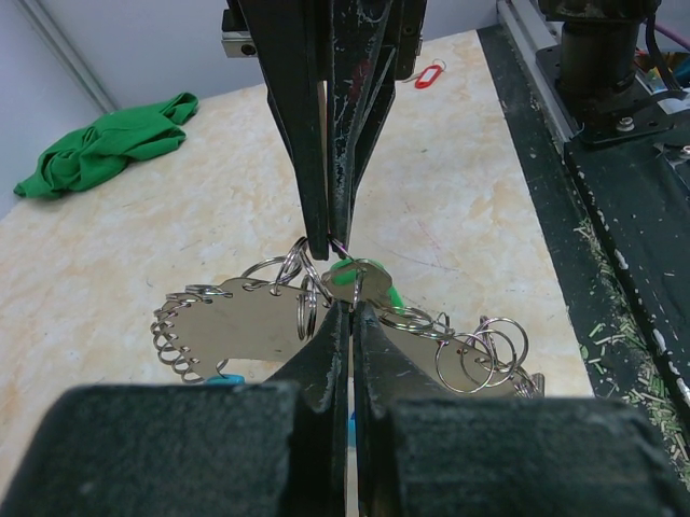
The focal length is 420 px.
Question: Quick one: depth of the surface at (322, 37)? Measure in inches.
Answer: Approx. 4.7 in.

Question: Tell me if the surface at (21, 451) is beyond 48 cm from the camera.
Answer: Nope.

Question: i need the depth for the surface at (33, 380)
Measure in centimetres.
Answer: Approx. 36.5 cm.

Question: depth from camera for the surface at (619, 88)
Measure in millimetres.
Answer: Approx. 384 mm.

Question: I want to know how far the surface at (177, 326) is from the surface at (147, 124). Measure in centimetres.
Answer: Approx. 54.7 cm.

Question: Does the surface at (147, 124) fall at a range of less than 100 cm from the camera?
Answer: Yep.

